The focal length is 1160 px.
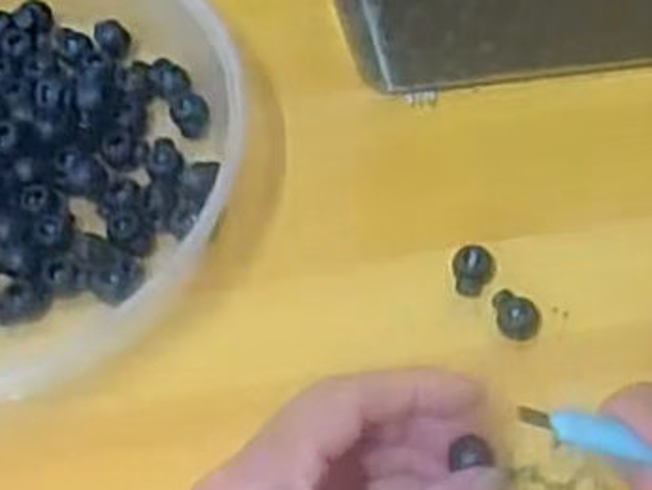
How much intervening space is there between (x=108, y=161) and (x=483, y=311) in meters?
0.165

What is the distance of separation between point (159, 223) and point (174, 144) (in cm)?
4.2

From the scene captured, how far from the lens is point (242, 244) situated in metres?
0.471

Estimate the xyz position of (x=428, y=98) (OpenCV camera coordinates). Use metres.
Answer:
(0.044, -0.061, 0.499)

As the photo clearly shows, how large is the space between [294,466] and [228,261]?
15.2cm

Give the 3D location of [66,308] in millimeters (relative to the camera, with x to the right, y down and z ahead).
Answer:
(-99, 25, 460)

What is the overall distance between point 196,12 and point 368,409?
20.7 centimetres

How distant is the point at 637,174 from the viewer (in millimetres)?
504

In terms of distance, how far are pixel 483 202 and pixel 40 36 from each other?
0.207 m

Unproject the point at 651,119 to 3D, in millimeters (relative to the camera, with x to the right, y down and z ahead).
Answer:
(140, -54, 498)

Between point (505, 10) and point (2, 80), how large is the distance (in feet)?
0.710

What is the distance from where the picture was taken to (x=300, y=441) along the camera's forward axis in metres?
0.331

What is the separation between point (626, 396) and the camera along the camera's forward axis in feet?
1.165

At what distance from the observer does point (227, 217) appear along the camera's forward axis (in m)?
0.476

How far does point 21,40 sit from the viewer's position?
1.758ft

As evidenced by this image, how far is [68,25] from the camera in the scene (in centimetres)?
54.5

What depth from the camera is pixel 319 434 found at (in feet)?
1.096

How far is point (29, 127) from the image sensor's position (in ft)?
1.627
